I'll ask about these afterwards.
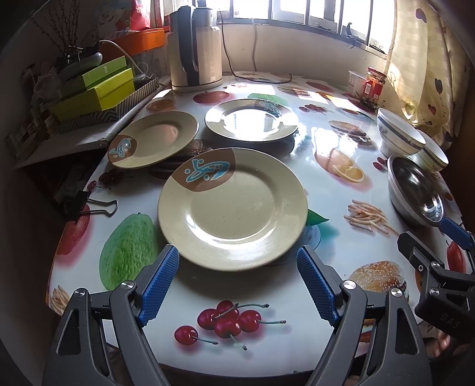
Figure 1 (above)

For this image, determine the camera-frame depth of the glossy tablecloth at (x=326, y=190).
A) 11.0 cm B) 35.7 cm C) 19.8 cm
C) 19.8 cm
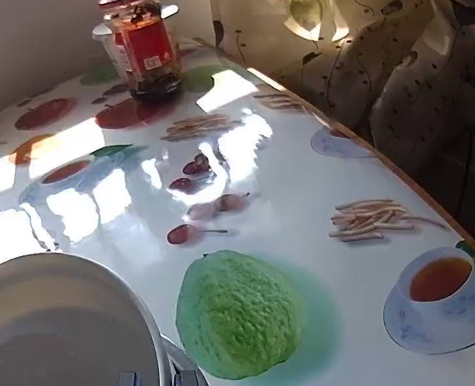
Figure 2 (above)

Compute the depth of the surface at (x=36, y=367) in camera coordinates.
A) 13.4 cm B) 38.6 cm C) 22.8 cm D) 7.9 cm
A) 13.4 cm
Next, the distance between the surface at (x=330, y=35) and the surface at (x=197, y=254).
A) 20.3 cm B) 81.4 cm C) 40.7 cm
C) 40.7 cm
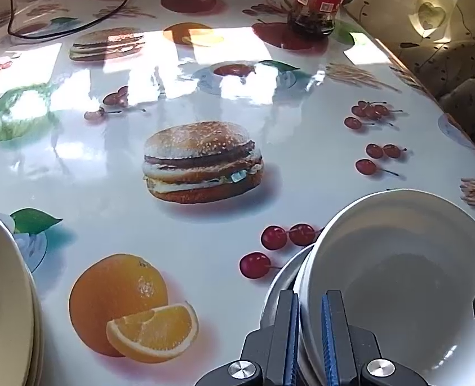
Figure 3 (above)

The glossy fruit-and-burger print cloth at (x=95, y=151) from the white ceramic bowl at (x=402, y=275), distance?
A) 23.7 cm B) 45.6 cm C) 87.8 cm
A) 23.7 cm
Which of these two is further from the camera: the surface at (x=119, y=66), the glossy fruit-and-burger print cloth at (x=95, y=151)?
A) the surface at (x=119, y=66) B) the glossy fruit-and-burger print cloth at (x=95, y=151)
A) the surface at (x=119, y=66)
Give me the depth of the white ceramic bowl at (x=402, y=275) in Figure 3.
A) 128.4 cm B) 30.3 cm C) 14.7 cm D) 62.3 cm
C) 14.7 cm
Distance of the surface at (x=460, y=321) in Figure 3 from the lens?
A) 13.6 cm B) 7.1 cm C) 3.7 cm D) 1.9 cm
A) 13.6 cm
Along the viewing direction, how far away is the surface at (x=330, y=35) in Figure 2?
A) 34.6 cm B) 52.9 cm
B) 52.9 cm
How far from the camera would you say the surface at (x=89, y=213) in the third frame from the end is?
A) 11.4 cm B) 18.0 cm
B) 18.0 cm
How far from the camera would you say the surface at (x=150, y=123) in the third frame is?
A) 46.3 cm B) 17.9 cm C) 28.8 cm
C) 28.8 cm
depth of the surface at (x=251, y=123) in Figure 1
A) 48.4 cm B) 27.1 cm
B) 27.1 cm
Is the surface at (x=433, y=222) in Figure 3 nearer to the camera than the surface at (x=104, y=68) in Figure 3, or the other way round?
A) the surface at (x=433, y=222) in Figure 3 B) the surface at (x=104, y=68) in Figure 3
A) the surface at (x=433, y=222) in Figure 3
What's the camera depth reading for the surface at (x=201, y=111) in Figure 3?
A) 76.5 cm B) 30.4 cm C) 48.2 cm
B) 30.4 cm
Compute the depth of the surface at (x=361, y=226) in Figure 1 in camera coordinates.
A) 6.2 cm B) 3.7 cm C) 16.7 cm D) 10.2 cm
C) 16.7 cm
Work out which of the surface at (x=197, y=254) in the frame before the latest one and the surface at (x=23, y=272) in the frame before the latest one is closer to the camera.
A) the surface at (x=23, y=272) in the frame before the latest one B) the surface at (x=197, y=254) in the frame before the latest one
A) the surface at (x=23, y=272) in the frame before the latest one
